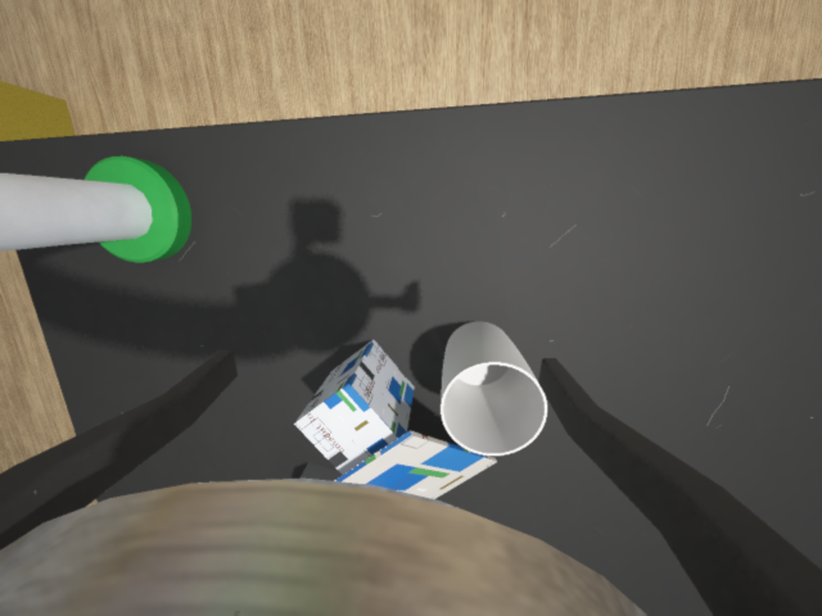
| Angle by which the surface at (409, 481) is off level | 40 degrees |
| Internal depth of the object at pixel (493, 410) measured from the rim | 95 millimetres |
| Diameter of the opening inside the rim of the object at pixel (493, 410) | 66 millimetres |
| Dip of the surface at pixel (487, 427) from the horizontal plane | 89 degrees |
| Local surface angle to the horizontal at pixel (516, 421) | 89 degrees |
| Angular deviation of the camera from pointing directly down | 16 degrees |
